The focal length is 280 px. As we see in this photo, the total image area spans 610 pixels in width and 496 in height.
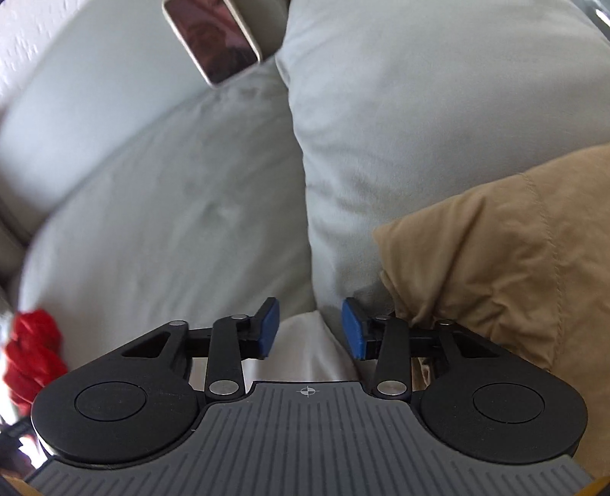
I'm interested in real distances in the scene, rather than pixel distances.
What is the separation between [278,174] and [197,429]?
224 mm

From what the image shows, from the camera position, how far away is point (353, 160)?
0.598 feet

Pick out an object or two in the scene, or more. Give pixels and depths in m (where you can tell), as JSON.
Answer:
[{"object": "white garment", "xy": [305, 350], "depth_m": 0.175}, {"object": "tan garment", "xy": [495, 260]}, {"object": "red garment", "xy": [30, 350]}]

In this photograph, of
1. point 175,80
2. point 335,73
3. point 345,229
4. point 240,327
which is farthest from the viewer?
point 175,80

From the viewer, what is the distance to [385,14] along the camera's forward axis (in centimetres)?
17.1

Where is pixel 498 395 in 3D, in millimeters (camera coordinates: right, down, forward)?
(43, 35, 49)

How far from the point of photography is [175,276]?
245 millimetres

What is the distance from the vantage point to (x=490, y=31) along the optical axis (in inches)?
4.67

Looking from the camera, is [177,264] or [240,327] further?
[177,264]

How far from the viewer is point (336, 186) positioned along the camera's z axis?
19.4cm

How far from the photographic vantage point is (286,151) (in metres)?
0.25

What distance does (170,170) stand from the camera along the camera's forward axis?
0.968ft

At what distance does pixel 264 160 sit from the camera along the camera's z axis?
0.25 m

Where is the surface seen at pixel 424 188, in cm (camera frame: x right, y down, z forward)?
(5.9, -2.9, 13.9)

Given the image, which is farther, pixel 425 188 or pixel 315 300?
pixel 315 300

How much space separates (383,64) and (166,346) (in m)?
0.21

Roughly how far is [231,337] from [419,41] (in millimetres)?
206

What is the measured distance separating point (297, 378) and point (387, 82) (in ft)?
0.68
